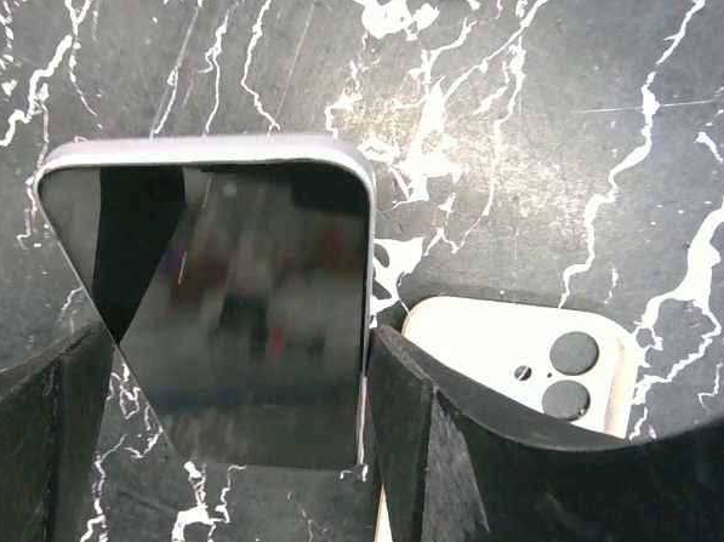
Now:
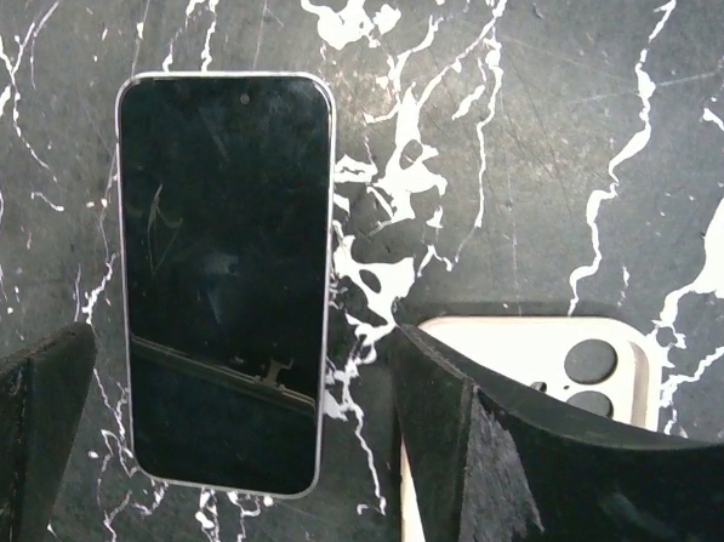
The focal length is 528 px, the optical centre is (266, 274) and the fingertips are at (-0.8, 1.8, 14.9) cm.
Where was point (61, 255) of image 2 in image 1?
[94, 199]
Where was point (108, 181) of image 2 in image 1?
[149, 133]
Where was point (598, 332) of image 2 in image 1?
[584, 326]
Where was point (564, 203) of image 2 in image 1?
[566, 202]
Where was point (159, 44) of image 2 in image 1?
[216, 13]
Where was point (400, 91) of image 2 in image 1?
[430, 83]
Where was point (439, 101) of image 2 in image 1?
[463, 96]
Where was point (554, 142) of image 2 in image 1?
[563, 146]
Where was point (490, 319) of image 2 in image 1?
[486, 303]
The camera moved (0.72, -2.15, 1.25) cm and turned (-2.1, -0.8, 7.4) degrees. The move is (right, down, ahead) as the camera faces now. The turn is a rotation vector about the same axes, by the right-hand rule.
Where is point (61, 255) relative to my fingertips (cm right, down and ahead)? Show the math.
Match in image 1: (94, 199)
Lens distortion: small
With the camera's turn undone = (94, 199) rotated by (2.1, 0.8, -7.4) degrees = (92, 202)
Disparity in y = 202 − 255 = -53 px
Pixels from centre = 202 − 274 = -72 px
Depth = (focal length × move down − pixels from centre × move ahead) / disparity = (528 × (-2.15) − (-72) × 1.25) / (-53) = (-1135.2 − (-90)) / (-53) = -1045.2 / (-53) = 19.7 cm
Right of the camera = (x − centre x) × depth / focal length = (61 − 266) × 19.7 / 528 = -7.6 cm
Down from the camera = (y − centre y) × depth / focal length = (255 − 274) × 19.7 / 528 = -0.7 cm
Offset = (right, down, depth) − fingertips = (-7.6, -0.7, 19.7) − (-0.8, 1.8, 14.9) = (-6.8, -2.5, 4.8) cm
If I closed now, would that point be between the fingertips? no
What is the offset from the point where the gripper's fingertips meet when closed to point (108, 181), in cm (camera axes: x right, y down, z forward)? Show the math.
Match in image 1: (149, 133)
Lens distortion: small
With the camera's turn undone = (149, 133) rotated by (2.1, 0.8, -7.4) degrees = (137, 129)
Disparity in y = 129 − 181 = -52 px
Pixels from centre = 129 − 274 = -145 px
Depth = (focal length × move down − pixels from centre × move ahead) / disparity = (528 × (-2.15) − (-145) × 1.25) / (-52) = (-1135.2 − (-181.25)) / (-52) = -953.95 / (-52) = 18.3 cm
Right of the camera = (x − centre x) × depth / focal length = (108 − 266) × 18.3 / 528 = -5.5 cm
Down from the camera = (y − centre y) × depth / focal length = (181 − 274) × 18.3 / 528 = -3.2 cm
Offset = (right, down, depth) − fingertips = (-5.5, -3.2, 18.3) − (-0.8, 1.8, 14.9) = (-4.7, -5.0, 3.4) cm
If I closed now, would that point be between the fingertips? no
